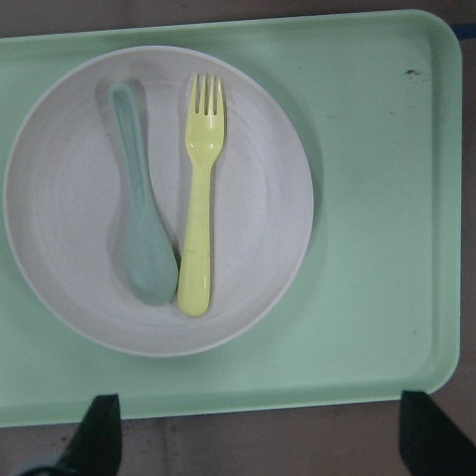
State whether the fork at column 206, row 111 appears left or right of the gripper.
Left
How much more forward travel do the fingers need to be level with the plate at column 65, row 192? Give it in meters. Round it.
0.15 m
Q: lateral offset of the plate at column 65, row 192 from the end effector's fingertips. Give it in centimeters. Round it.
Left by 12 cm
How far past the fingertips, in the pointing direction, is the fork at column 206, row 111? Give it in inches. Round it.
6 in
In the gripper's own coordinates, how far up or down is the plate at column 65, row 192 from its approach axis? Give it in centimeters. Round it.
Up by 7 cm
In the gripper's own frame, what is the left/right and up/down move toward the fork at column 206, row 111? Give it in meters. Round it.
Left by 0.02 m and up by 0.13 m
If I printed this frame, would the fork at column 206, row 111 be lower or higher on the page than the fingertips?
Higher
